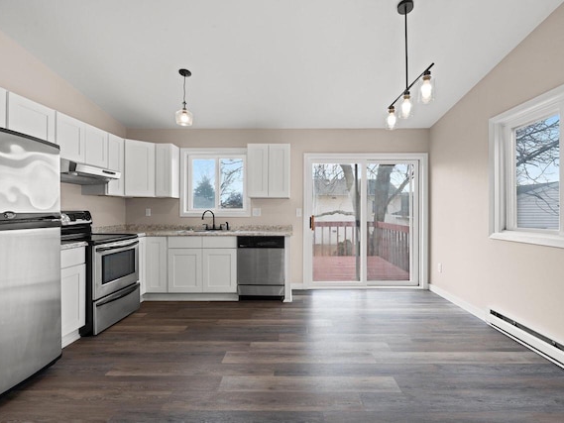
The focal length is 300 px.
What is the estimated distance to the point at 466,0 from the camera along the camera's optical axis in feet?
7.45

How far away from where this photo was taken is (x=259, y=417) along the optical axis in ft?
5.55

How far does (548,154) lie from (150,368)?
3.73 metres

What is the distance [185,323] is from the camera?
317 centimetres

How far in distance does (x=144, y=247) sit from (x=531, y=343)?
4227mm

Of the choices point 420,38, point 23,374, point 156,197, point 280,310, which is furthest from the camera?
point 156,197

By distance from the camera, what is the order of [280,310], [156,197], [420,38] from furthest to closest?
1. [156,197]
2. [280,310]
3. [420,38]

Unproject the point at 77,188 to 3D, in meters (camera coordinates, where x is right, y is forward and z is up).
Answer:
(-2.37, 3.57, 0.26)

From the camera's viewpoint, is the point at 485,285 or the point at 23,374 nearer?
the point at 23,374

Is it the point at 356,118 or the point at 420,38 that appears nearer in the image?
the point at 420,38

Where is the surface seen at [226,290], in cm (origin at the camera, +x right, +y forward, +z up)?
(-72, 391, -104)

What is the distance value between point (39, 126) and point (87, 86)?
1.12 meters

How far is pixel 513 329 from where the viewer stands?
8.60 feet

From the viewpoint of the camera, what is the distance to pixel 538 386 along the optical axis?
6.25 ft

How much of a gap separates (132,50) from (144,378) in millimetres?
2880

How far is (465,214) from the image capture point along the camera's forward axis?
136 inches

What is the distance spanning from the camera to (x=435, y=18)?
2428 mm

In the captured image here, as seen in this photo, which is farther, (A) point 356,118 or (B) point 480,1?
(A) point 356,118

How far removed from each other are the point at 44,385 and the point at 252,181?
115 inches

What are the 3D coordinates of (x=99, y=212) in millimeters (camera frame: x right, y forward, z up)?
(-2349, 3944, -14)

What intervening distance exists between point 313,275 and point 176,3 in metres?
3.65

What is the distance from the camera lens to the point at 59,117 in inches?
113

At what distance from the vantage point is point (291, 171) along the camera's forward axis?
14.7 feet
